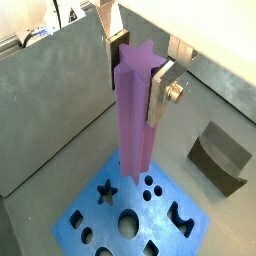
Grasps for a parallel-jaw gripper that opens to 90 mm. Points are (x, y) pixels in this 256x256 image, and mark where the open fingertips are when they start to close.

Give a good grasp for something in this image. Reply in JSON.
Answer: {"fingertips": [[212, 183], [226, 168]]}

